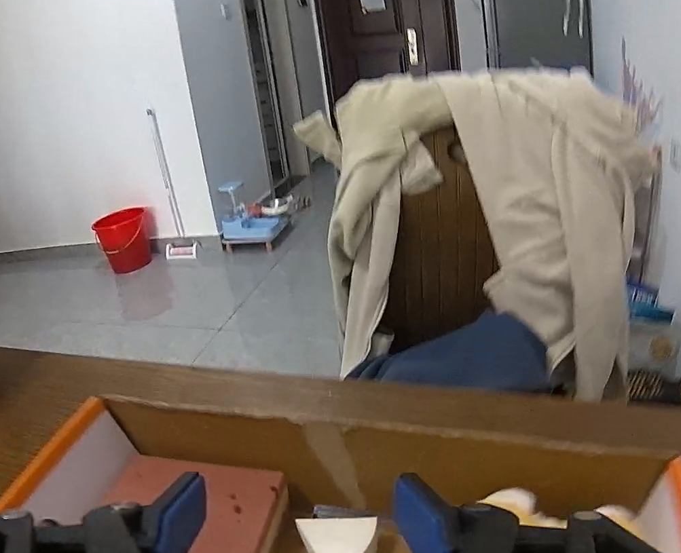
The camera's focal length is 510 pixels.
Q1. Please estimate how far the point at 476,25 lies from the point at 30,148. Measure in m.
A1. about 3.463 meters

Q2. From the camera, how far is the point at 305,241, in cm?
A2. about 276.1 centimeters

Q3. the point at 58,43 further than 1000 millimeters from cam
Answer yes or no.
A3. yes

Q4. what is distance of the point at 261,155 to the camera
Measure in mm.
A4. about 3272 millimeters

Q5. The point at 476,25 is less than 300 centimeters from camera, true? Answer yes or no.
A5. no

